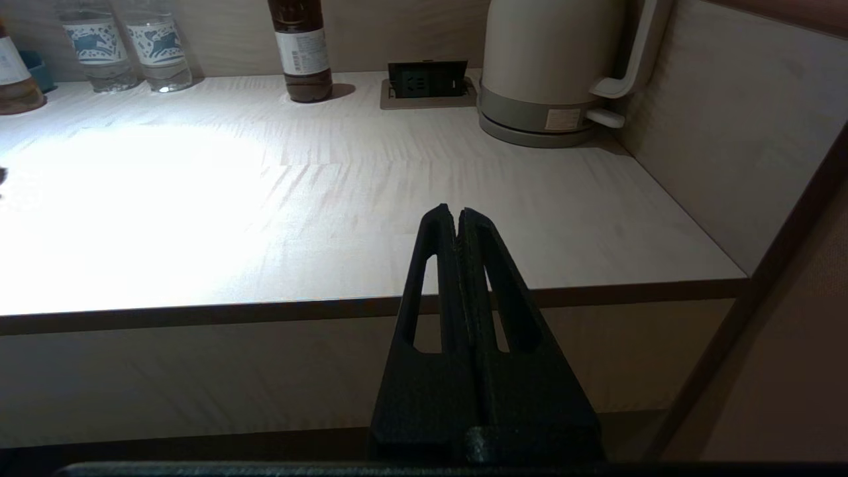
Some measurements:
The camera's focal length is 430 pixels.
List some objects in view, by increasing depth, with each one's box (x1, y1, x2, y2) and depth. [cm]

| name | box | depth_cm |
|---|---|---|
| beige electric kettle | [478, 0, 672, 147] | 42.0 |
| brown glass bottle | [268, 0, 333, 103] | 52.5 |
| clear plastic water bottle | [119, 0, 192, 93] | 58.8 |
| clear plastic water bottle | [54, 0, 138, 92] | 58.8 |
| black power outlet box | [388, 61, 468, 98] | 59.5 |
| blue container | [19, 50, 57, 93] | 62.5 |

